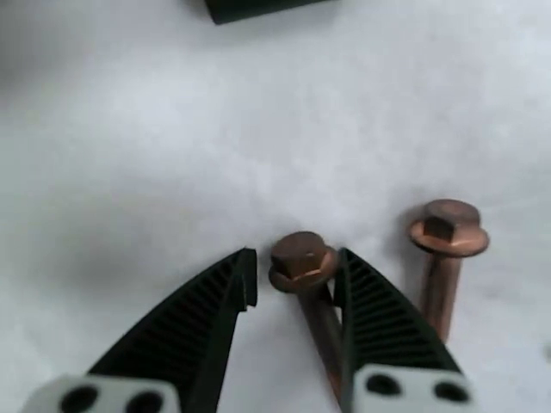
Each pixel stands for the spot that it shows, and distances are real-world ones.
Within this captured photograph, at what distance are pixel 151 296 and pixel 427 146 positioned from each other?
10.7 centimetres

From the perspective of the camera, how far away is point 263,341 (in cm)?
14.7

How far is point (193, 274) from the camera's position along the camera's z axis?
137 mm

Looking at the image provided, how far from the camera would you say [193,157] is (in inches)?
4.86

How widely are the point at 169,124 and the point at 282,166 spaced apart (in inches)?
1.48

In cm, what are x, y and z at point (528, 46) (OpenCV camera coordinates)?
(7.3, -4.6, 11.2)

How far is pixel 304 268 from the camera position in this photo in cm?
12.4

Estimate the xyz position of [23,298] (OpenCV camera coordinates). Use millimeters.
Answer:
(-92, 34, 142)

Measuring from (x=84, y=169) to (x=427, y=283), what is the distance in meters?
0.119

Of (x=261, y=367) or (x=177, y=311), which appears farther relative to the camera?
(x=261, y=367)

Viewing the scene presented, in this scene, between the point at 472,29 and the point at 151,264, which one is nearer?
the point at 472,29

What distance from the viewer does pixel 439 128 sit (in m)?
0.120

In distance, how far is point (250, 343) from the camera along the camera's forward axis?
146 millimetres

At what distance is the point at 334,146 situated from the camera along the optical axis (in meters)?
0.123

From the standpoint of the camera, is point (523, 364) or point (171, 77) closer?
point (171, 77)

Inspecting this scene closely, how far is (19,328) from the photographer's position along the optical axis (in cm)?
14.6

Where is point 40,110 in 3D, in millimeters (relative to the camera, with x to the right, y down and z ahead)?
(-72, -29, 119)

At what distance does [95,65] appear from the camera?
115 millimetres

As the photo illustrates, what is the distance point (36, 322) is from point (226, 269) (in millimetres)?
80

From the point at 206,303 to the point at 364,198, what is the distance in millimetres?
61

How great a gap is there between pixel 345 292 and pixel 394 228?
35mm
